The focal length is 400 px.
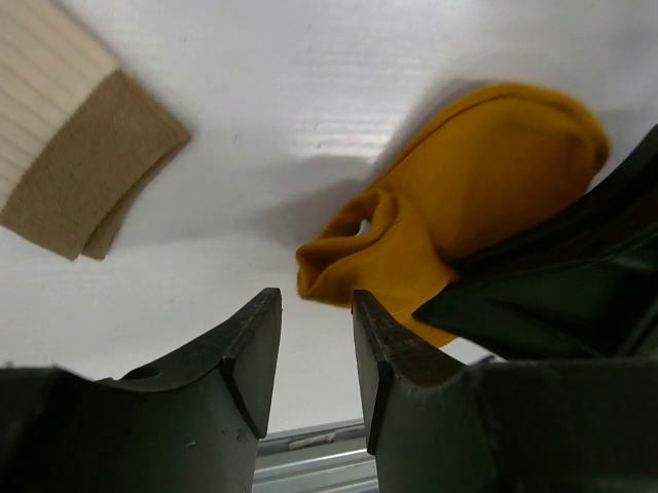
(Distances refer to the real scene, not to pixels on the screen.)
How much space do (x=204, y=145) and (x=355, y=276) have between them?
0.076 m

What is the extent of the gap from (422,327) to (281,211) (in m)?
0.086

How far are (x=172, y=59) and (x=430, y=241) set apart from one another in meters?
0.121

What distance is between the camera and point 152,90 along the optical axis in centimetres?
13.9

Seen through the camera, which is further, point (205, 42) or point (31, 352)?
point (31, 352)

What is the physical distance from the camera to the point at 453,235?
0.188 metres

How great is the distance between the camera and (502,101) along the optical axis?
0.162m

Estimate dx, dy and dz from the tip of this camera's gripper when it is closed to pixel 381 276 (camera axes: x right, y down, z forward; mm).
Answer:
(26, -7, 10)

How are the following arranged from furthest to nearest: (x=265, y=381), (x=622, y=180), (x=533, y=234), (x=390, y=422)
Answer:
(x=533, y=234), (x=622, y=180), (x=265, y=381), (x=390, y=422)

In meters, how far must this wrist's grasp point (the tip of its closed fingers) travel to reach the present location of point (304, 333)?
0.074

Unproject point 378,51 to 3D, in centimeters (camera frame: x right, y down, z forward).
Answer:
(1.8, -7.6, 15.1)

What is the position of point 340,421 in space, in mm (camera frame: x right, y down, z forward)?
(6, 113, 269)

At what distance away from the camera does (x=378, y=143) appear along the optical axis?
170 millimetres

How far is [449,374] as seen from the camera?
7.0cm

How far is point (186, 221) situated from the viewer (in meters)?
0.167

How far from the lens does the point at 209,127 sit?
5.90 inches

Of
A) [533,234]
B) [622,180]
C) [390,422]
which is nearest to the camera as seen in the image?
[390,422]

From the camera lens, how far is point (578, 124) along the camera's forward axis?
171mm

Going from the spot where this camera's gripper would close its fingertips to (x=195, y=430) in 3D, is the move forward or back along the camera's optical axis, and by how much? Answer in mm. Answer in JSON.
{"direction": "back", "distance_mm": 86}

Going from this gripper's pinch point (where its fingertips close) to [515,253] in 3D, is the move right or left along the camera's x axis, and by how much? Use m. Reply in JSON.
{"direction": "right", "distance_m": 0.085}

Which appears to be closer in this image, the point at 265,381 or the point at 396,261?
the point at 265,381

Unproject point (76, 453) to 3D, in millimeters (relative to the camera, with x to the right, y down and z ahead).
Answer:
(-26, 20, 40)

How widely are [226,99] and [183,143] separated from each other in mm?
23

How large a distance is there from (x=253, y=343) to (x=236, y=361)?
1.8 centimetres

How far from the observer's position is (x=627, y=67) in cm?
18.1

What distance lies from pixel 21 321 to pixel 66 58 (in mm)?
115

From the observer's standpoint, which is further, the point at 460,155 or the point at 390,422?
the point at 460,155
